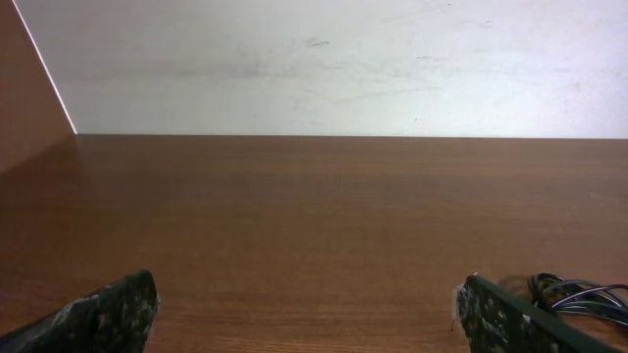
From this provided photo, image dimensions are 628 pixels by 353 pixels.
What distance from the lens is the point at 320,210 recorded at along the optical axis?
1.349ft

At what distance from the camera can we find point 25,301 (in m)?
0.29

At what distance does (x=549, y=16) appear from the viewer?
497 mm

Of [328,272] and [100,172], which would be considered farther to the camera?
[100,172]

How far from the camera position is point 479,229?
1.223 ft

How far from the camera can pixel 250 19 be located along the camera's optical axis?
529mm

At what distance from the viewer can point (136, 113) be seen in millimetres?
625

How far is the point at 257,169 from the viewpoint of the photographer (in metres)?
0.51

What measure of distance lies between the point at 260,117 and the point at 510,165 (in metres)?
0.44

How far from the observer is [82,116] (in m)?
0.64

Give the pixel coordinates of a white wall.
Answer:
[334, 68]

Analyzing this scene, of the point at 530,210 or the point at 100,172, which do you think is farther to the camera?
the point at 100,172

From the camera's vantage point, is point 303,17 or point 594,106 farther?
point 594,106

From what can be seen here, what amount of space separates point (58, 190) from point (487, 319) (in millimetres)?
569

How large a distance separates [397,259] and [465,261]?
0.229 ft

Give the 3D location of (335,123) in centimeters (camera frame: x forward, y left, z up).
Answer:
(61.1, -3.8, 10.4)

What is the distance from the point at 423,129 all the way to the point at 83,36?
0.64 m

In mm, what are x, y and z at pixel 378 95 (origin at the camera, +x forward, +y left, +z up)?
(579, -115, 148)
